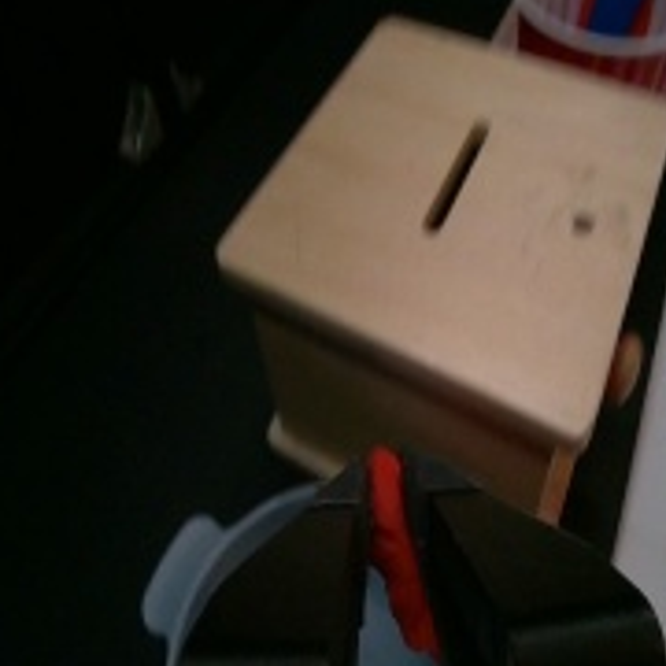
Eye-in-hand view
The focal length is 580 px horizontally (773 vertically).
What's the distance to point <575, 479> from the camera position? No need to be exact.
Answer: 11 inches
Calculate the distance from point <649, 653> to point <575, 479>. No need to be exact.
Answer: 9 inches
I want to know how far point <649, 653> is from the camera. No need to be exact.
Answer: 3 inches
